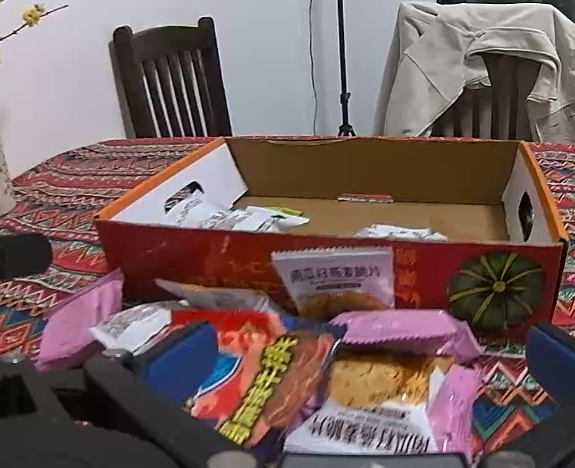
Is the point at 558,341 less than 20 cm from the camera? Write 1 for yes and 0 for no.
1

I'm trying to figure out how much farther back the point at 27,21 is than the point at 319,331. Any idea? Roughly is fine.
36 cm

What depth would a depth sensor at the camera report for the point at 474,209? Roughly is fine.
44 cm

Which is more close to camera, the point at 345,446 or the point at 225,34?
the point at 345,446

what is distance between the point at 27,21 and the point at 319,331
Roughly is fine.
64 cm

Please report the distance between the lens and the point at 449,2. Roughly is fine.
170 cm

